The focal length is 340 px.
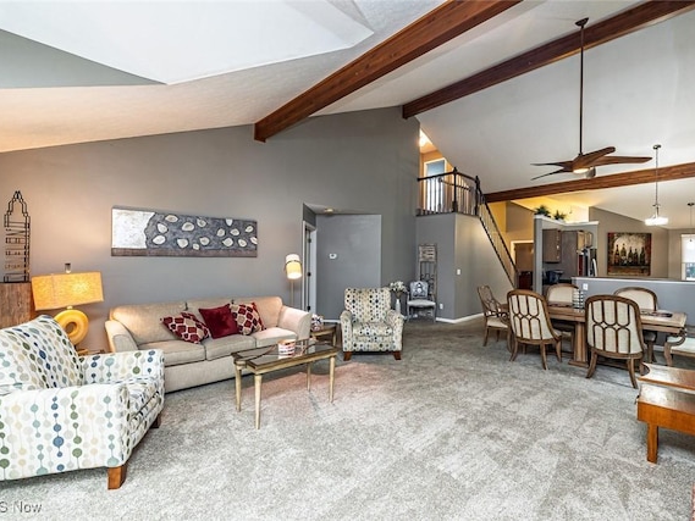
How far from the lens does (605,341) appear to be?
11.4ft

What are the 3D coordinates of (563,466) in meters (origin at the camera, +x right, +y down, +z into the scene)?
(1.38, 1.32, 2.10)

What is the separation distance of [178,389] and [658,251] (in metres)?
12.9

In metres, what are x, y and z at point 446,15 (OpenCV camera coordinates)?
(0.79, -1.94, 2.65)

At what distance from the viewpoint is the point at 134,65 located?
2.50 metres

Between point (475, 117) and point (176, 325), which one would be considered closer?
point (176, 325)

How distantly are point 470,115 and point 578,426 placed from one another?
20.0ft

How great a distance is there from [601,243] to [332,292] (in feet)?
27.8

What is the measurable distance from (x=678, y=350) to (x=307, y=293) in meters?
5.49

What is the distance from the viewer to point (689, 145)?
18.6 feet

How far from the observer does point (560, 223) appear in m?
8.01

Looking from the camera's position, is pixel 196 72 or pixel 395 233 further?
pixel 395 233

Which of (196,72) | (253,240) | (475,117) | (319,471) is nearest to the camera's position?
(319,471)

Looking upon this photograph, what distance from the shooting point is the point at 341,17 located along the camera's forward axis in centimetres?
272

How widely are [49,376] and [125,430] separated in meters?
0.70

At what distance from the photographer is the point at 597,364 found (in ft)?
13.9

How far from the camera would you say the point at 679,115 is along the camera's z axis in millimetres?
5070

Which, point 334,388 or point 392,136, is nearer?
point 334,388

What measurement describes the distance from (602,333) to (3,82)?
207 inches

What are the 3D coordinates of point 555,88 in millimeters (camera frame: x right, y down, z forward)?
(3449, -2855, 5454)

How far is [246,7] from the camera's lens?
2.31 metres

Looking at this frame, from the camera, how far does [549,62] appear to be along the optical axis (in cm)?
472

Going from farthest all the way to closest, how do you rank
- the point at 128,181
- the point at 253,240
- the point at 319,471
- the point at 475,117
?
the point at 475,117 → the point at 253,240 → the point at 128,181 → the point at 319,471
